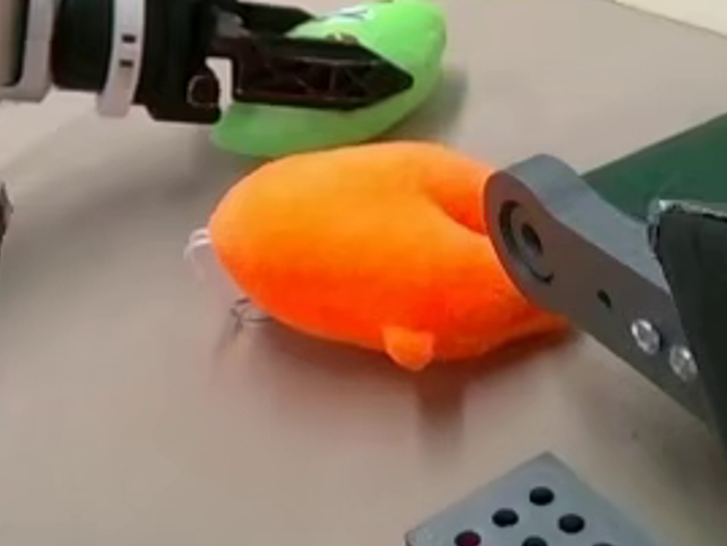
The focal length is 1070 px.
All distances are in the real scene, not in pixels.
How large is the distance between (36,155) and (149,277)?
0.427ft

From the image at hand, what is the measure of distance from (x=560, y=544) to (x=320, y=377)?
127mm

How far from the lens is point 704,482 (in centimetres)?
26.9

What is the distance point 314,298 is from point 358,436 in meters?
0.04

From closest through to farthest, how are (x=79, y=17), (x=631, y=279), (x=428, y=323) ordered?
(x=631, y=279) → (x=428, y=323) → (x=79, y=17)

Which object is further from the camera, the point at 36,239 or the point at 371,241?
the point at 36,239

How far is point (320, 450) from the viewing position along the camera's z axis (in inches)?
11.80

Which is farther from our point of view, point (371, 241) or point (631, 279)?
point (371, 241)

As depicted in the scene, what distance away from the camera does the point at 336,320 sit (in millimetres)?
309

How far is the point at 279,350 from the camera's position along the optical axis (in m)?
0.34

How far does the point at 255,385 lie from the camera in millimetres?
329

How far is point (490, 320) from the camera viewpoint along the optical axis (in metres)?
0.30

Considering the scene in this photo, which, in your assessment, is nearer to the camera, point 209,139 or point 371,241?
point 371,241

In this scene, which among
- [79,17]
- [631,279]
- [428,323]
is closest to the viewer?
[631,279]

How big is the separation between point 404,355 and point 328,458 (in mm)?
35

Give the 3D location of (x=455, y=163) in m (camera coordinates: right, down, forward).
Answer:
(0.028, -0.035, 0.342)

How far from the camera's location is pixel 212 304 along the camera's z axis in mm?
368

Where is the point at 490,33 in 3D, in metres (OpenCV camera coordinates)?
(0.060, -0.115, 0.512)

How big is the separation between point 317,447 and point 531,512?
0.10 metres

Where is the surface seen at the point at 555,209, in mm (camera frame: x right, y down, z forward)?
(44, -15, 255)

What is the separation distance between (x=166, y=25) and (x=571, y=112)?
0.16m

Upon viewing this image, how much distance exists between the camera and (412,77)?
0.42m

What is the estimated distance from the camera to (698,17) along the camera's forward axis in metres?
0.48
